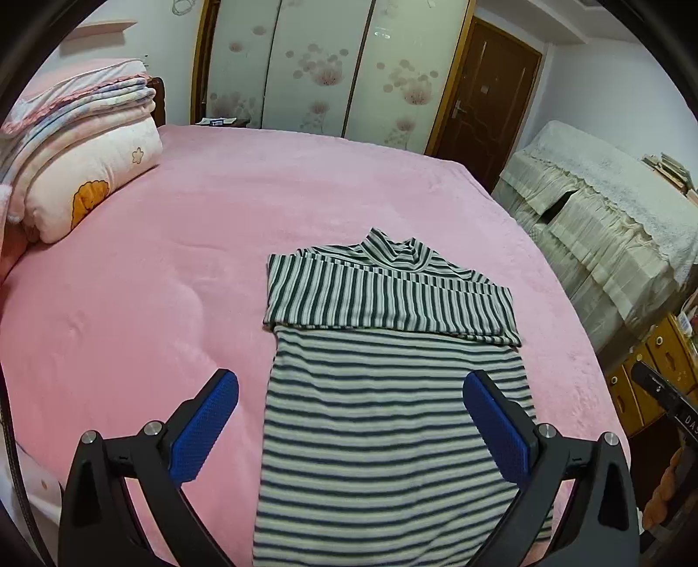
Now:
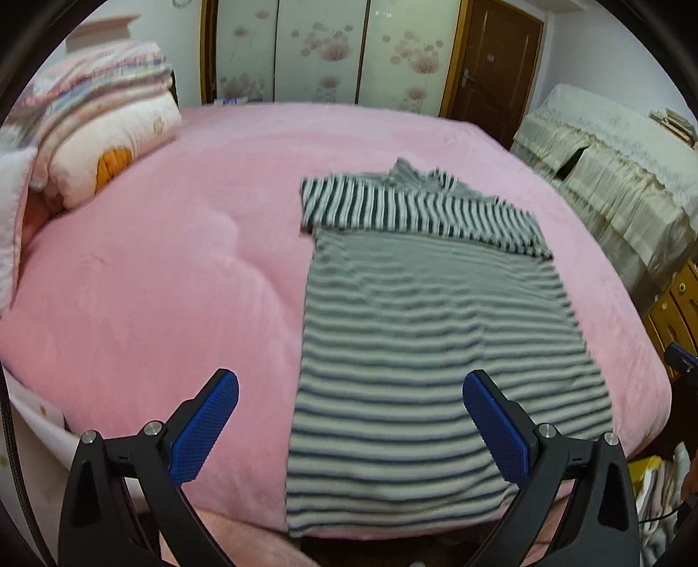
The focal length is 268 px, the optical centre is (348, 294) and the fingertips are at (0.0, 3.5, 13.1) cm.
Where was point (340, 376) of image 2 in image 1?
[295, 485]
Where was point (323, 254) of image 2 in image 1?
[283, 360]
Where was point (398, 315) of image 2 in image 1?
[352, 428]
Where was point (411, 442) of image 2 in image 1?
[358, 532]
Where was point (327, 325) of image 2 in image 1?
[285, 438]
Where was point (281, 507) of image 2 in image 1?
out of view
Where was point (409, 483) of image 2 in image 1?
[359, 558]
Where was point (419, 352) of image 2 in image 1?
[368, 465]
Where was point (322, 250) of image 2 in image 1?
[283, 354]
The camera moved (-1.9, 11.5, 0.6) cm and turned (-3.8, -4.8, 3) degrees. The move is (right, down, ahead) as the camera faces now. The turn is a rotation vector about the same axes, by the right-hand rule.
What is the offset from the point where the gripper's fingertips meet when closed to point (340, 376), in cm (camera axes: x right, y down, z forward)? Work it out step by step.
Match in image 1: (295, 485)
Lens distortion: too large to triangulate
Depth by eye ≈ 23.9 cm
Right of the camera ≈ -0.7 cm
Down from the camera ≈ 7.5 cm
Offset = (right, down, depth) - fingertips = (-0.7, 7.5, 23.9) - (0.0, 3.5, 13.1) = (-0.7, 4.0, 10.8) cm
Between the fingers? no
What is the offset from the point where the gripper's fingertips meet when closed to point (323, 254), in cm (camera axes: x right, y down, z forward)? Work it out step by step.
Match in image 1: (283, 360)
Lens distortion: small
Without the rotation = (283, 360) rotated by (3.8, 4.8, -3) degrees = (310, 343)
Shift in y = 343 - 254 = 89 px
Pixels from centre = 343 - 294 = 49 px
Depth = (focal length × move down - pixels from centre × move ahead) / shift = (268 × 11.5 - 49 × 0.6) / 89 = (3082 - 29.4) / 89 = 3052.6 / 89 = 34.3 cm
Right of the camera = (x - centre x) × depth / focal length = (323 - 348) × 34.3 / 268 = -3.2 cm
Down from the camera = (y - centre y) × depth / focal length = (254 - 294) × 34.3 / 268 = -5.1 cm
Offset = (right, down, depth) - fingertips = (-3.2, -5.1, 34.3) - (0.0, 3.5, 13.1) = (-3.2, -8.6, 21.2) cm
Between the fingers? no
